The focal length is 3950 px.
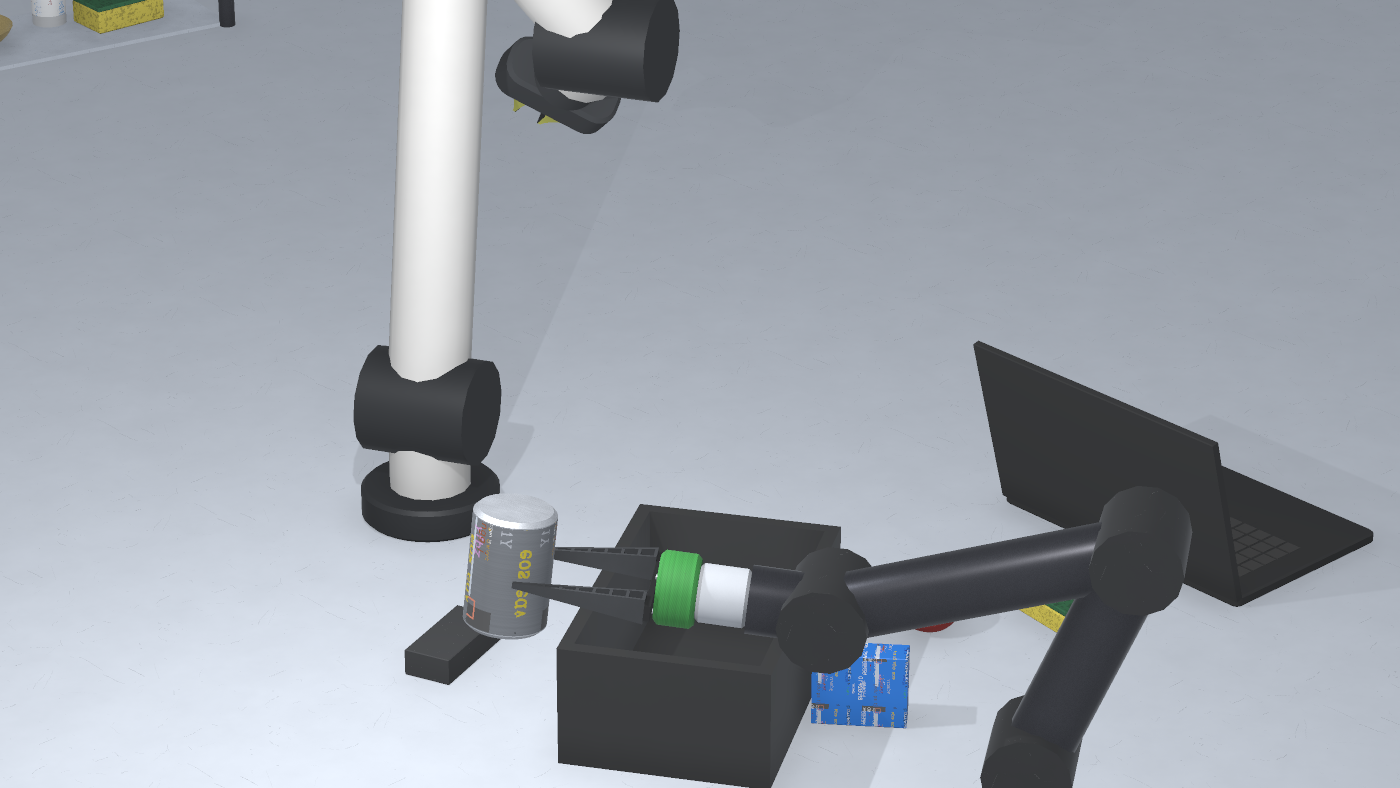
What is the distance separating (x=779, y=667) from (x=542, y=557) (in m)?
0.285

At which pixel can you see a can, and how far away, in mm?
(505,559), 3400 mm

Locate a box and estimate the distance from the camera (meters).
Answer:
(865, 690), 3.680 meters

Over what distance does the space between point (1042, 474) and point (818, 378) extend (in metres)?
0.429

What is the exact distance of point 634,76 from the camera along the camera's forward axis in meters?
3.933

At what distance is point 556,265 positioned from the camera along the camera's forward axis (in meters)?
4.678

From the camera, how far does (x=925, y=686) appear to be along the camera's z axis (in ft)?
12.354

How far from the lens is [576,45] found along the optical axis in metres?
3.940

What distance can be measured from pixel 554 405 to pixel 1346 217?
108.9 cm

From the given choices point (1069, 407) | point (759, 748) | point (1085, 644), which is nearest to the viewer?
point (1085, 644)

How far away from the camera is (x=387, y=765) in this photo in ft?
11.912

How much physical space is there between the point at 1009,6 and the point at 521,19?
0.679 m

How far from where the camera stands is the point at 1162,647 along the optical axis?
12.585 feet

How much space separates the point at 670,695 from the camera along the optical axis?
140.76 inches

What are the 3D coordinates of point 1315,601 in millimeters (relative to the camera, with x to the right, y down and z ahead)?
(611, 206, 3922)

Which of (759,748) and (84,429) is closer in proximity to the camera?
(759,748)

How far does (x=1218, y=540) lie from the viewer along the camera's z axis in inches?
152.27

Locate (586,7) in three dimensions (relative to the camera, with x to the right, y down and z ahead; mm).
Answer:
(-113, -384, 3927)

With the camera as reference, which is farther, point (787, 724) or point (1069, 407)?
point (1069, 407)
